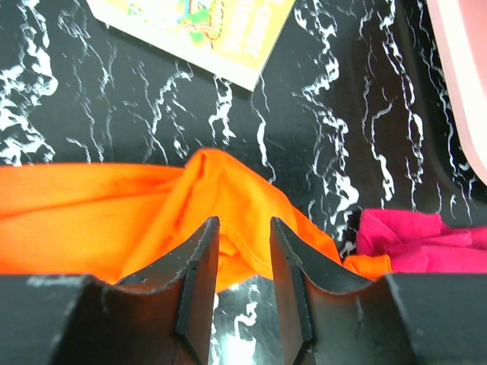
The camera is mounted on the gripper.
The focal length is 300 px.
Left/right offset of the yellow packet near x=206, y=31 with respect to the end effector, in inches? 1.6 inches to the left
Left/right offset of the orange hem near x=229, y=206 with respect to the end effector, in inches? 0.5 inches to the left
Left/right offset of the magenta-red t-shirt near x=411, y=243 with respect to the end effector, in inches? 6.5 inches to the right
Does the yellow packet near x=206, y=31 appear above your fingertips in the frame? yes
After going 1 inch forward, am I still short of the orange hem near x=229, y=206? yes
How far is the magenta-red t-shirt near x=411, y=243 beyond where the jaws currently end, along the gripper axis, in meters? roughly 0.062 meters
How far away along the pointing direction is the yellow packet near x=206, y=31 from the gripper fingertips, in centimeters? roughly 24.7 centimeters
